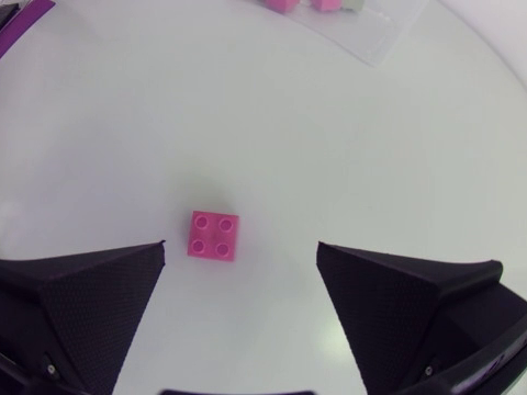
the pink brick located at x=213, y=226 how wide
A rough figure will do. approx. 3 cm
